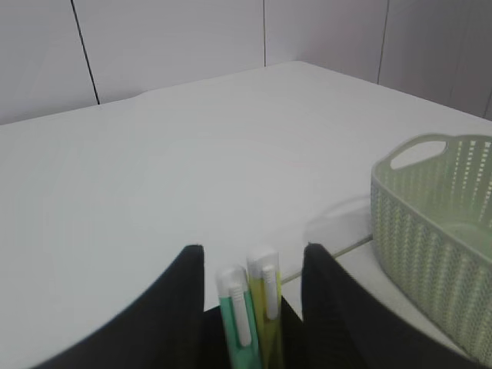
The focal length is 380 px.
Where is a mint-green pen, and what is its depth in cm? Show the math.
Position in the image: (231, 280)
Edge pixels: (223, 321), (254, 316)
Apparent size = sqrt((254 - 223)^2 + (321 - 316)^2) = 31 px
True size: about 1.5 cm
Depth = focal length * true size / apparent size = 380 * 1.5 / 31 = 18.4 cm
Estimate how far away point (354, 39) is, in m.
1.051
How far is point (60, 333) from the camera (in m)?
0.300
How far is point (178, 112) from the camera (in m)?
0.699
